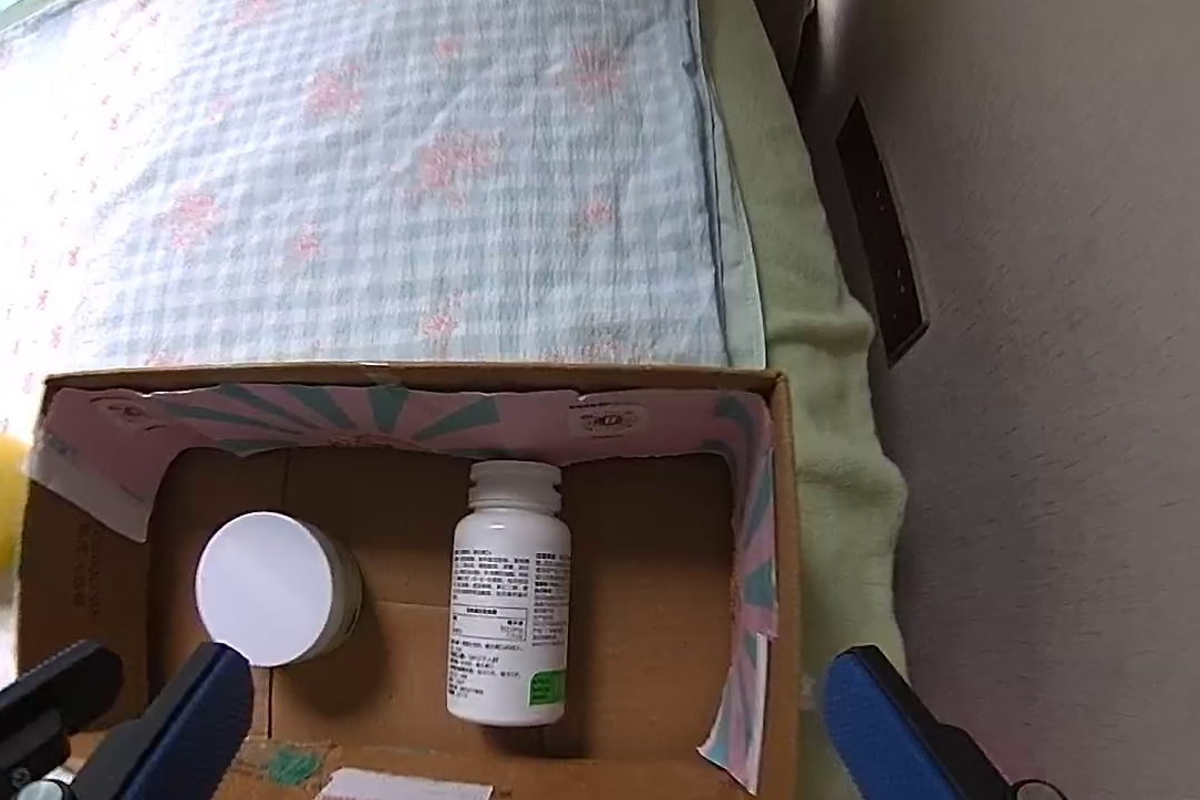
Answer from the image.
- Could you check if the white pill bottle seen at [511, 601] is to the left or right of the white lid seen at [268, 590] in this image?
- right
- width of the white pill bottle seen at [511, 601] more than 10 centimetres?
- no
